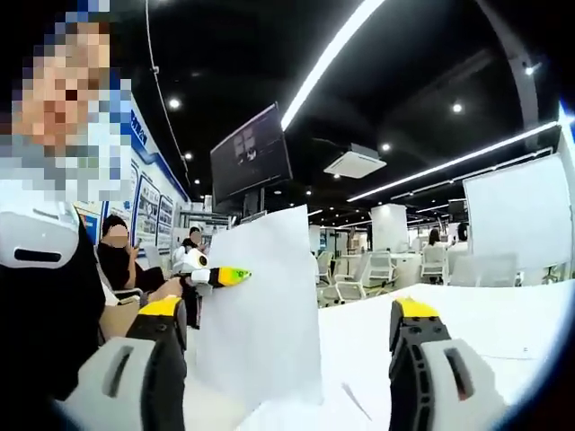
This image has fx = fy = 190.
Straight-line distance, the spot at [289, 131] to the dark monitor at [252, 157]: 2.4 m.
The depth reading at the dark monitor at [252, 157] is 0.8 m.
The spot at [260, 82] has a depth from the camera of 1.9 m.
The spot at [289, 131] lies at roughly 2.9 m from the camera.
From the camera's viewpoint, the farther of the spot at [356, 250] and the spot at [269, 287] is the spot at [356, 250].
